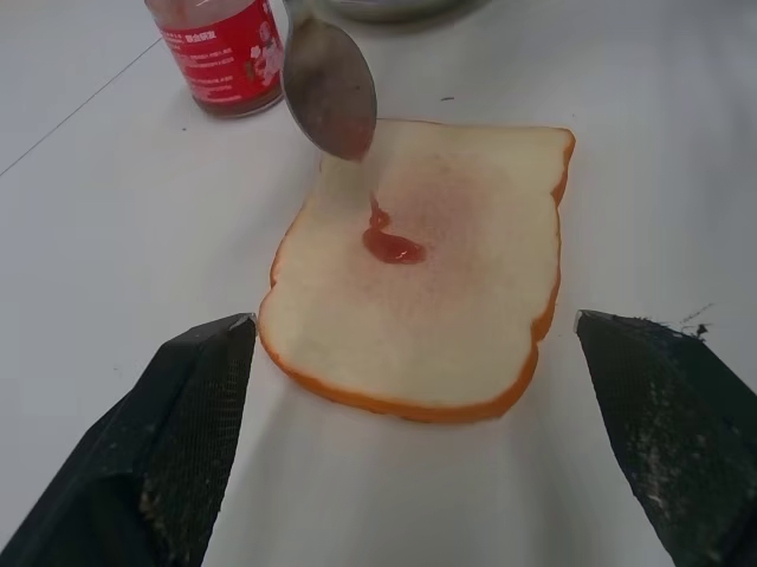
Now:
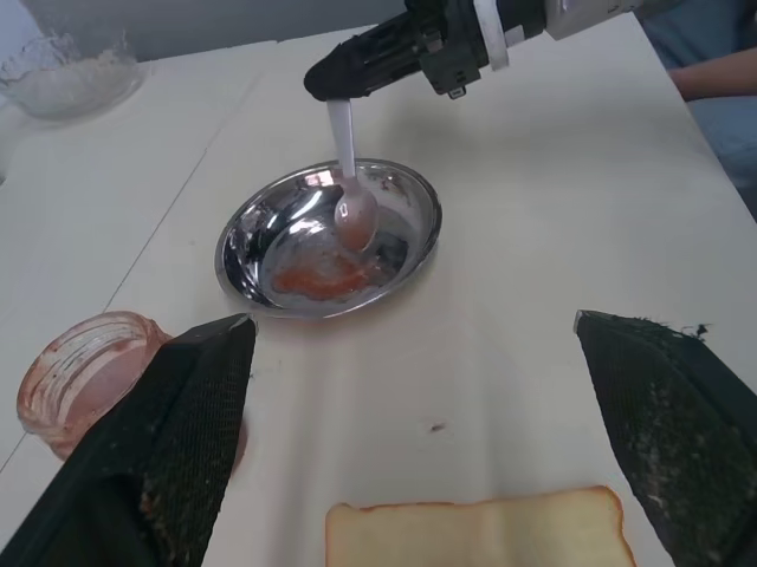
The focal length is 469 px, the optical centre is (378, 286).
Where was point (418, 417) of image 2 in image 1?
[435, 92]
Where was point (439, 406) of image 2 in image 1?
[456, 88]
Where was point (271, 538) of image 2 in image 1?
[291, 142]
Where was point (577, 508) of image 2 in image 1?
[542, 137]
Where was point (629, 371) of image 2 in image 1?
on the gripper
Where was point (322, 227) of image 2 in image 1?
out of view
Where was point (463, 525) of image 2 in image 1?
[444, 135]
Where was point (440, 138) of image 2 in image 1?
out of view
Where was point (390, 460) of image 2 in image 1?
[402, 112]
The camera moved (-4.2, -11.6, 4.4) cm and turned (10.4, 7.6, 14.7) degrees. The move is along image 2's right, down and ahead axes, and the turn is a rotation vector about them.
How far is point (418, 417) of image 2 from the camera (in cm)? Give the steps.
Same point in image 1: (435, 92)
Lens distortion: small
Corrected for the turn = (435, 92) rotated by (-10.4, -7.6, -14.7) degrees = (334, 185)
Shift in y = 185 − 417 = -232 px
Pixels from centre = 185 − 286 = -101 px
Depth = (focal length × move down − pixels from centre × move ahead) ÷ shift = (469 × (-11.6) − (-101) × 4.4) ÷ (-232) = (-5440.4 − (-444.4)) ÷ (-232) = -4996 ÷ (-232) = 21.5 cm
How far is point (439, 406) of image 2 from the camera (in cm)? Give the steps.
Same point in image 1: (456, 88)
Lens distortion: small
Corrected for the turn = (456, 88) rotated by (-10.4, -7.6, -14.7) degrees = (352, 178)
Shift in y = 178 − 406 = -228 px
Pixels from centre = 178 − 286 = -108 px
Depth = (focal length × move down − pixels from centre × move ahead) ÷ shift = (469 × (-11.6) − (-108) × 4.4) ÷ (-228) = (-5440.4 − (-475.2)) ÷ (-228) = -4965.2 ÷ (-228) = 21.8 cm
